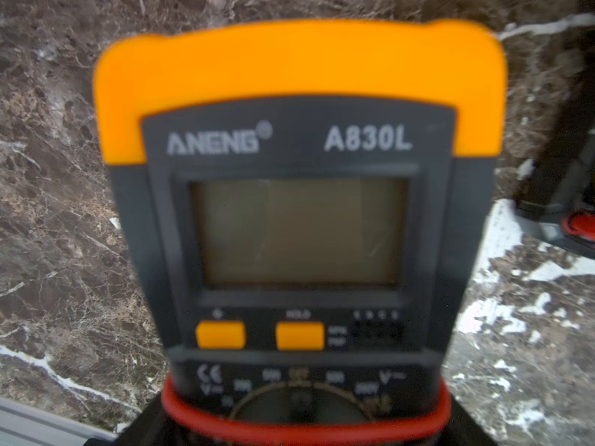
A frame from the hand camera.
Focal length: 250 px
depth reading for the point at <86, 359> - 24.3 cm.
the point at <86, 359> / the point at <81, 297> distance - 6.2 cm.
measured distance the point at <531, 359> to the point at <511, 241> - 8.8 cm.
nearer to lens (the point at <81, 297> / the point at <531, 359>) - The point at <531, 359>.
